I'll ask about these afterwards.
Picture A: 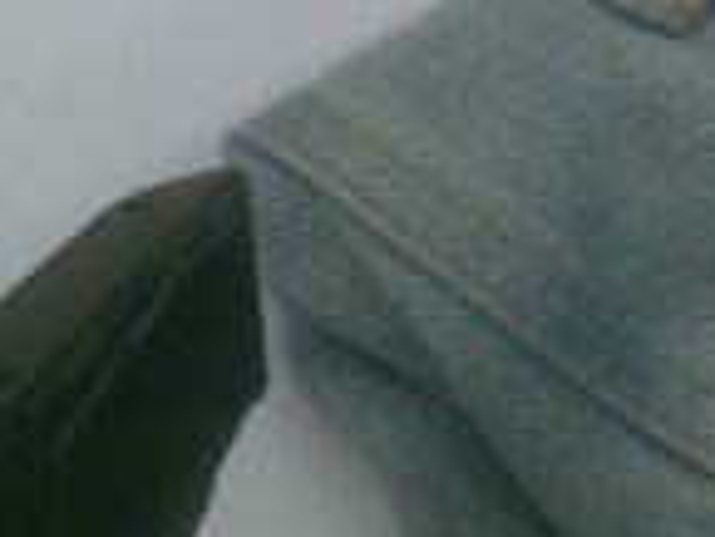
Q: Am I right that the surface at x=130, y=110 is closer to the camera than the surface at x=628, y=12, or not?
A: no
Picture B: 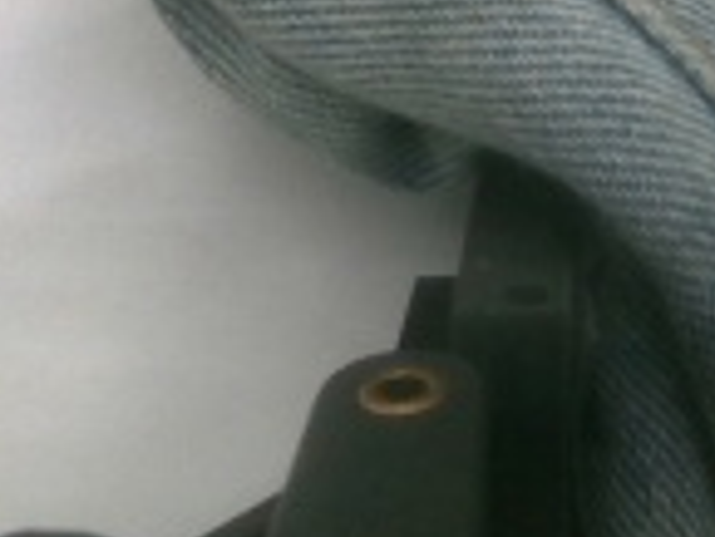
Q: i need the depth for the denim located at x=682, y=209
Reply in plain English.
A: It's roughly 3.1 inches from the lens.
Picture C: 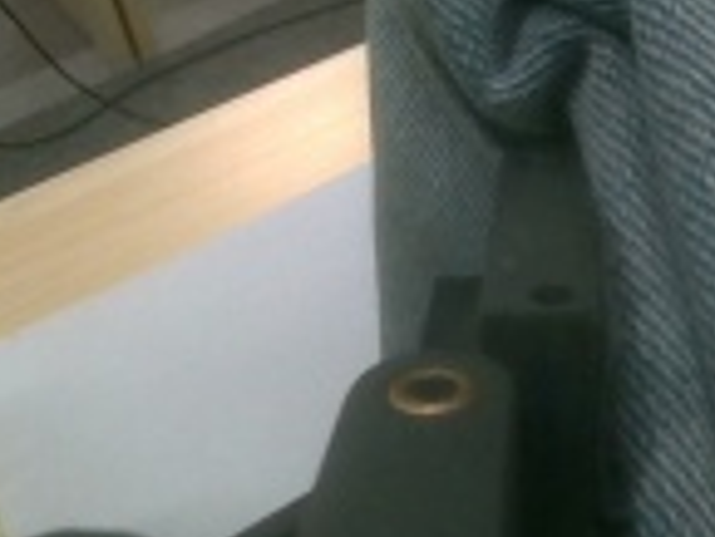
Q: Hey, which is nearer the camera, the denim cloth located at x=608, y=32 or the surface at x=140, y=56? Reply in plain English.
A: That would be the denim cloth located at x=608, y=32.
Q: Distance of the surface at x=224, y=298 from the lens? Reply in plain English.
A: Close to 16.6 inches.
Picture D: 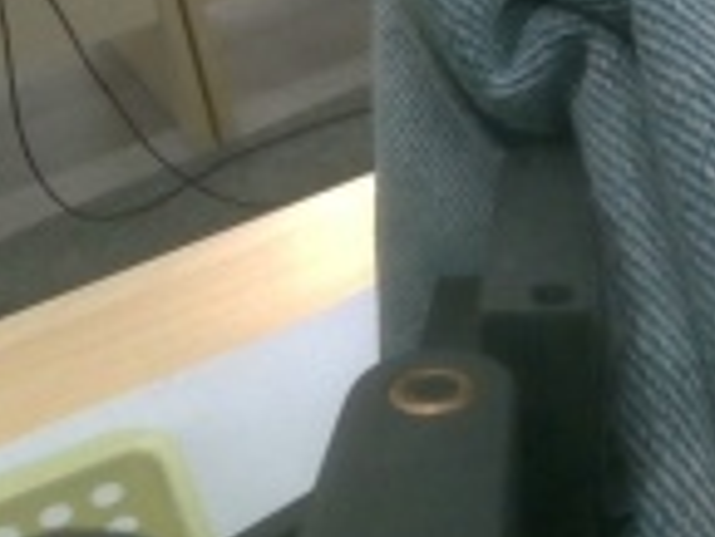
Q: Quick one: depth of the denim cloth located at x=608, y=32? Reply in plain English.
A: Roughly 3.7 inches.
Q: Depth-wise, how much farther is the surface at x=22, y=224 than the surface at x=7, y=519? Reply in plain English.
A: Roughly 51.6 inches farther from the camera.
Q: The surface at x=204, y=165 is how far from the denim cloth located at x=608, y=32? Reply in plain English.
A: Roughly 64.9 inches in a straight line.
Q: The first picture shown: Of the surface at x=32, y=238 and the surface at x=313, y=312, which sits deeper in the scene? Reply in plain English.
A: That's the surface at x=32, y=238.
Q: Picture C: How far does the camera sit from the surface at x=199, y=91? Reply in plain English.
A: Around 64.9 inches.
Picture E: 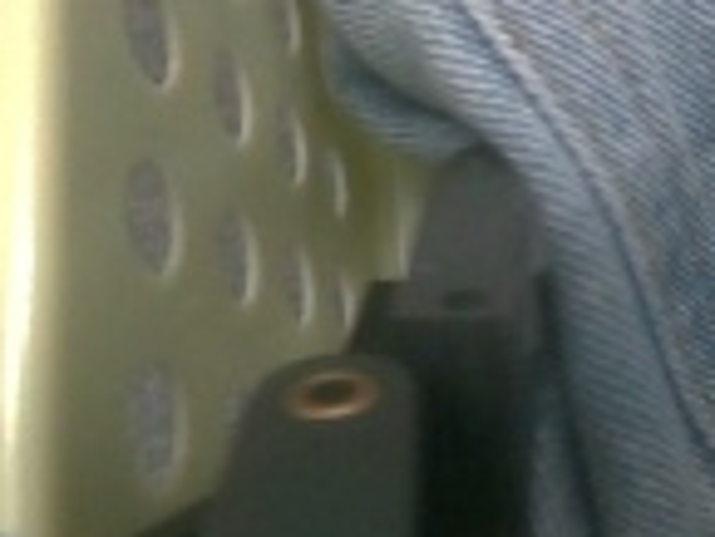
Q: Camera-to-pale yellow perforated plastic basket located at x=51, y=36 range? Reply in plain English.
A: It's roughly 2.9 inches from the lens.
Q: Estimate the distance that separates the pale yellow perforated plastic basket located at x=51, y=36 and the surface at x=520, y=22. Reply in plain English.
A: Just about 1.3 inches.
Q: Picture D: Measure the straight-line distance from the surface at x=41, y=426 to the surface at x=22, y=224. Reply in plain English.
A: 47.8 inches or so.
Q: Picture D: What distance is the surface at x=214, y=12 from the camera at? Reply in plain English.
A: Looks like 64.2 inches.
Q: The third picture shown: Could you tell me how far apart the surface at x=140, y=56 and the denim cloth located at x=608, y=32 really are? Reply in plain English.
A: About 65.1 inches apart.
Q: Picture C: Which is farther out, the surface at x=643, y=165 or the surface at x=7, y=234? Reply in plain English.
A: The surface at x=7, y=234, it's more distant.
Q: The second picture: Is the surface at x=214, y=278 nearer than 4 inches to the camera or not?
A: no
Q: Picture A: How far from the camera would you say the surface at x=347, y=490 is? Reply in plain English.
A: Roughly 6.7 inches.
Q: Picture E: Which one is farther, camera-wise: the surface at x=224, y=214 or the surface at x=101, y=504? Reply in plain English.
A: The surface at x=224, y=214, by depth.
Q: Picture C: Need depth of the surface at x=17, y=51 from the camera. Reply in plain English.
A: Approximately 66.8 inches.
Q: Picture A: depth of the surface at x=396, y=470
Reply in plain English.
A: Maybe 6.0 inches.
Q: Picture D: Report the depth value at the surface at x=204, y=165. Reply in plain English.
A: That's 67.7 inches.
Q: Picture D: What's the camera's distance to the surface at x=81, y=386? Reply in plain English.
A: The camera is 20.0 inches from the surface at x=81, y=386.
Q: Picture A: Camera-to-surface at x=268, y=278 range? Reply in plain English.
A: Close to 6.4 inches.
